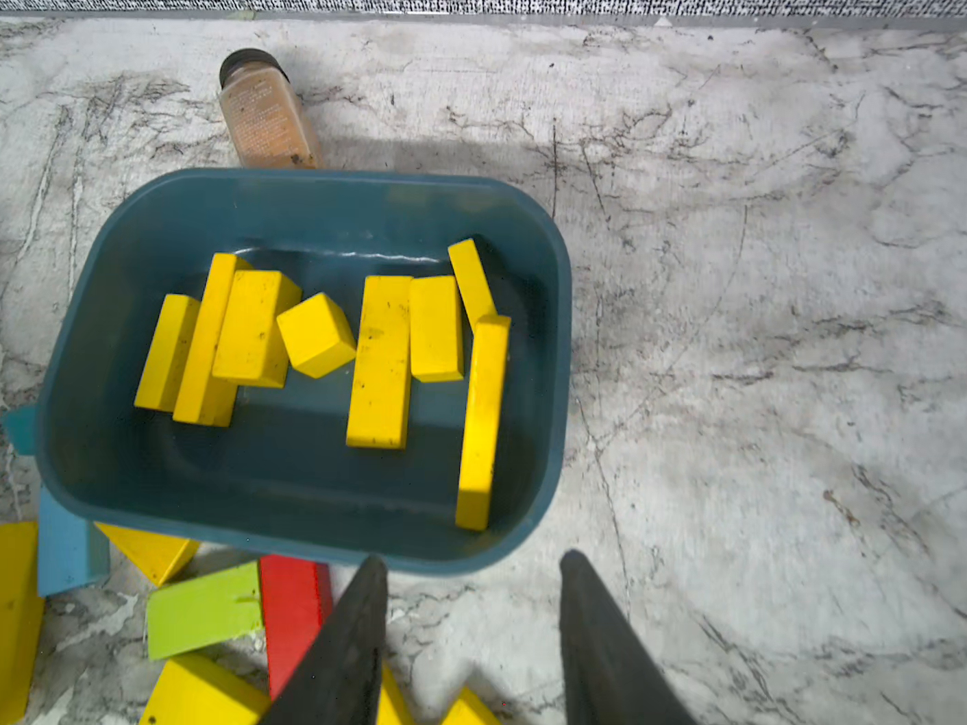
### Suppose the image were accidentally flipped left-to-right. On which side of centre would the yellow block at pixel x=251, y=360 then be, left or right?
right

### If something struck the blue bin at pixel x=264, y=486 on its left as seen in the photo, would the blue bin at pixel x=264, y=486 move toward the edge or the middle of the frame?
the middle

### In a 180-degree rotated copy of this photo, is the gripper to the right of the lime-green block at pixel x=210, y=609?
no

